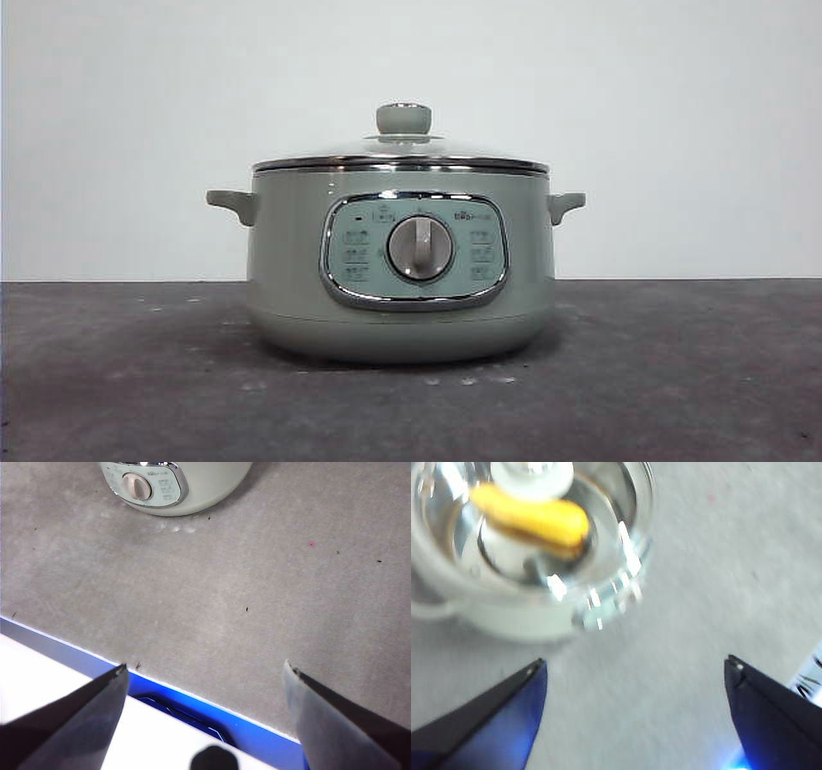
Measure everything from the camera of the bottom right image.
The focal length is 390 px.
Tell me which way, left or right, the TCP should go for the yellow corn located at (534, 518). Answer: I'd say left.
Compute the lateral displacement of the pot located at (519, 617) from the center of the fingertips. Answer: Looks like 4.3 inches to the left.
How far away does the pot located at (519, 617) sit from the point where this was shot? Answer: Its depth is about 14.4 inches.
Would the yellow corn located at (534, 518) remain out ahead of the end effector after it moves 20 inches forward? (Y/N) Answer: N
